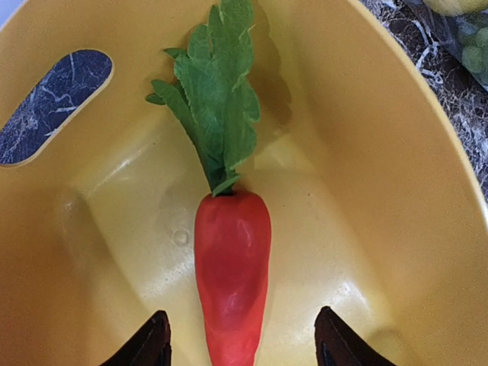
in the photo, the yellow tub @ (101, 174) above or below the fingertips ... above
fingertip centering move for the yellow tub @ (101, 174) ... left 10.0 centimeters, up 2.4 centimeters
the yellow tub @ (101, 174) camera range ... 16.8 centimeters
